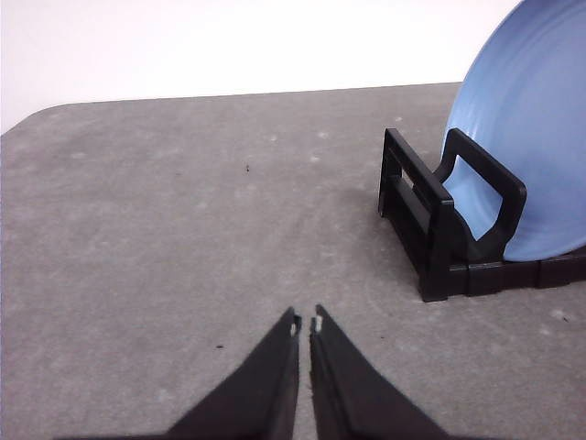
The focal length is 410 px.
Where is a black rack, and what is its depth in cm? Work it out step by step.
Pixel: (454, 263)
Endpoints: (471, 139), (489, 292)
Span in pixels = sqrt((489 - 471)^2 + (292 - 139)^2) = 154 px
Physical span ≈ 11.2 cm
Distance from the camera = focal length * physical span / span in pixels = 410 * 11.2 / 154 = 29.8 cm
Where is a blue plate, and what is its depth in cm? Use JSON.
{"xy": [519, 104], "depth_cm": 33.2}
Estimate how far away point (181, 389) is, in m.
0.23
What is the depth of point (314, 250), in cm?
33.7
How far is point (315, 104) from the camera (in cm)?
64.3
